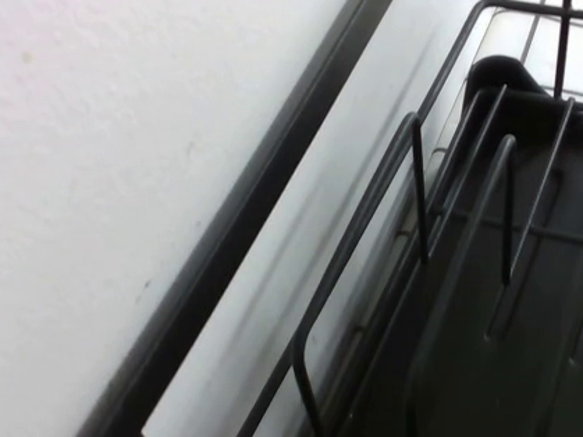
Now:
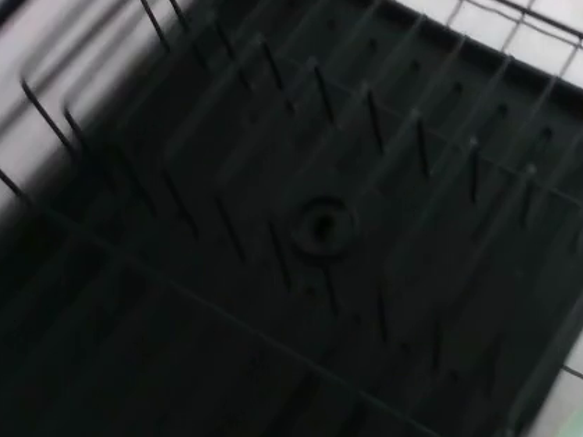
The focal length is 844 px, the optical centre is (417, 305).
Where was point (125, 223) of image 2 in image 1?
out of view
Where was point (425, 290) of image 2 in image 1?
out of view
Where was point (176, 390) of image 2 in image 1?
out of view
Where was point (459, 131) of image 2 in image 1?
out of view
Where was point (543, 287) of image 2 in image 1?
out of view
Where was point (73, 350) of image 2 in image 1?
out of view
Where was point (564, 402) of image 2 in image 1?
out of view
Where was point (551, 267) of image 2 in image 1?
out of view
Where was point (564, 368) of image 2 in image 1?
out of view
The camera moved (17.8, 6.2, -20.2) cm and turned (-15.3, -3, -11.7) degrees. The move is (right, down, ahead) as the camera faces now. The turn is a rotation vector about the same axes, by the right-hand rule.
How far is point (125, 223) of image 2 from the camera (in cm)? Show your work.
Same point in image 1: out of view, so can't triangulate
Depth ≈ 46.3 cm
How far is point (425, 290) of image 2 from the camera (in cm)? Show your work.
Same point in image 1: out of view, so can't triangulate
Depth ≈ 44.7 cm
